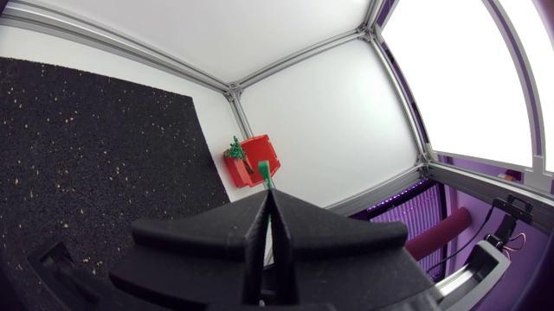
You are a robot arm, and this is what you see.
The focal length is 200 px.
Estimate the camera's range to the spot at pixel (294, 53). Answer in a sentence.
From the lens, the spot at pixel (294, 53) is about 33.2 inches away.
Which sits further from the lens, the spot at pixel (282, 175) or the spot at pixel (138, 136)? Answer in a sentence.
Comparing the spot at pixel (282, 175) and the spot at pixel (138, 136), the more distant object is the spot at pixel (282, 175).
Can you tell if the spot at pixel (312, 26) is closer to the camera than the spot at pixel (428, 184)?
yes
How far into the scene is the spot at pixel (325, 32), counting from the camera? Answer in a sentence.
The camera depth at the spot at pixel (325, 32) is 29.2 inches.
What is the distance between the camera and the spot at pixel (386, 86)? Answer in a sentence.
The spot at pixel (386, 86) has a depth from the camera of 30.5 inches.
